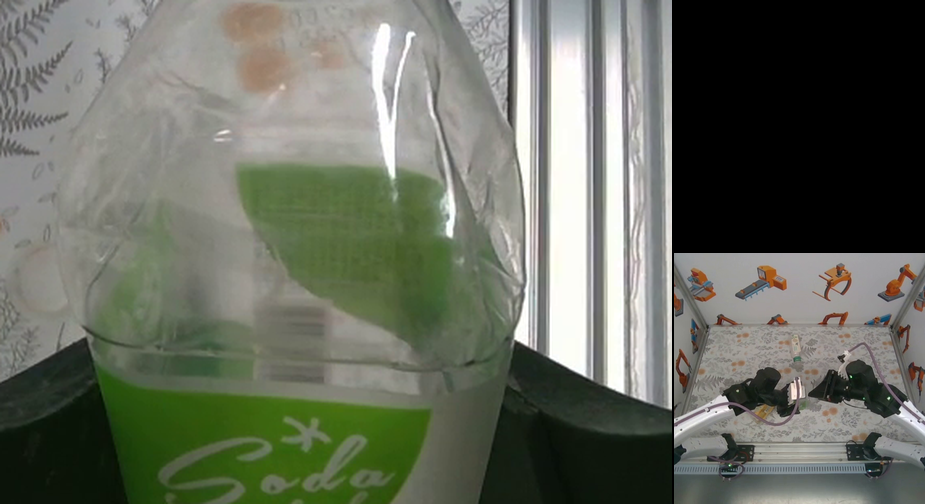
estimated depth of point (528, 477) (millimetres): 77
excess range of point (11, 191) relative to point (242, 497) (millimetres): 275
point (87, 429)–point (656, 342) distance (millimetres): 332
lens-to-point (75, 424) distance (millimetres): 73
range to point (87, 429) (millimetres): 76
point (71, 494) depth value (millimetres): 72
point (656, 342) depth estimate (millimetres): 342
